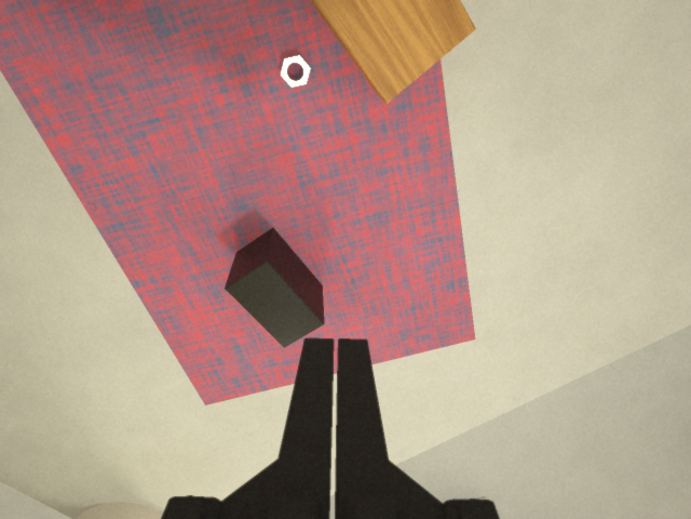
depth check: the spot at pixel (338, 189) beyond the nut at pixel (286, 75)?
Yep.
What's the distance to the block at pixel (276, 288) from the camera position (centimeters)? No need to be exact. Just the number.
22
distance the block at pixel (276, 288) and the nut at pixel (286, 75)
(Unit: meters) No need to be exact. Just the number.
0.11
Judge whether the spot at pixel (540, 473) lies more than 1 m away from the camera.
Yep.
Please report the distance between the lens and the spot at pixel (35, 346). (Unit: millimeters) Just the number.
275
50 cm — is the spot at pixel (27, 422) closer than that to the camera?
Yep.
